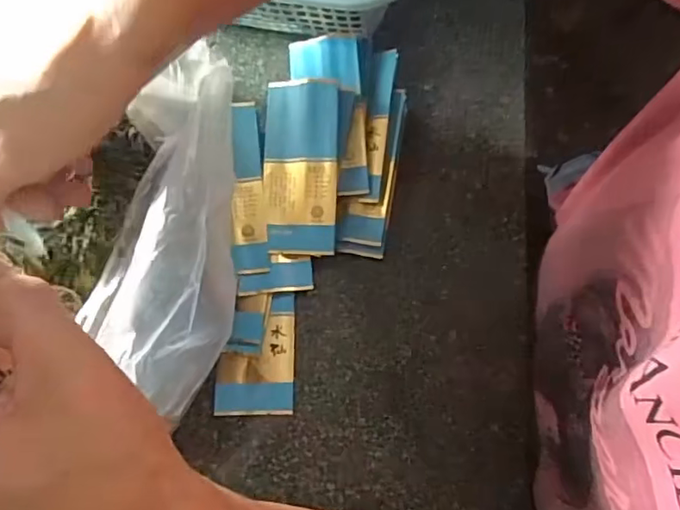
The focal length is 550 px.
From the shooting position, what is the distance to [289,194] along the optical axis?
40.6cm

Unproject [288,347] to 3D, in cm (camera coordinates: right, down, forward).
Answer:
(-3.7, 6.6, 39.1)

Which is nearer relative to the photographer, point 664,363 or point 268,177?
point 664,363

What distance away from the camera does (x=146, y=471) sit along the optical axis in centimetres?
18.4

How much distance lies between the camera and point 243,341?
0.389 metres

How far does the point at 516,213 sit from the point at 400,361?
0.142 m

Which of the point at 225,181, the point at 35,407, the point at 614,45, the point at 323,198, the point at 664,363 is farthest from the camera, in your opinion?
the point at 614,45

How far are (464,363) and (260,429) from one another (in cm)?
14.9

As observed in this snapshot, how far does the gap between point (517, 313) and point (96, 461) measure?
0.999ft

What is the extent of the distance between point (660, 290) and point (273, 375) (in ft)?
0.802

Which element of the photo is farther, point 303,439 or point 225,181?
point 303,439

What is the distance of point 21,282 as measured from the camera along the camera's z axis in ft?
0.568

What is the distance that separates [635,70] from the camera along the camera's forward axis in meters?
0.520

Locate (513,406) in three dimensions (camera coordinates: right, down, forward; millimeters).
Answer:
(119, 103, 377)

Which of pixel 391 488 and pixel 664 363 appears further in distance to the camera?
pixel 391 488

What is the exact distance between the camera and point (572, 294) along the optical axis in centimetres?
33.8

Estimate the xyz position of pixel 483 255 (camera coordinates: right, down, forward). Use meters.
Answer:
(0.107, 0.000, 0.409)

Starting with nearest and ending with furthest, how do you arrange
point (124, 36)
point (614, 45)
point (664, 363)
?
1. point (664, 363)
2. point (124, 36)
3. point (614, 45)

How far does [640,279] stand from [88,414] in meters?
0.252

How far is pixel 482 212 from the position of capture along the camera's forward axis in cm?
41.7

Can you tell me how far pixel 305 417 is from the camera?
0.381m

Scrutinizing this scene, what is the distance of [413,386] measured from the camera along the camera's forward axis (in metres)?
0.384

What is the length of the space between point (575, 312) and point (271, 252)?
0.677ft
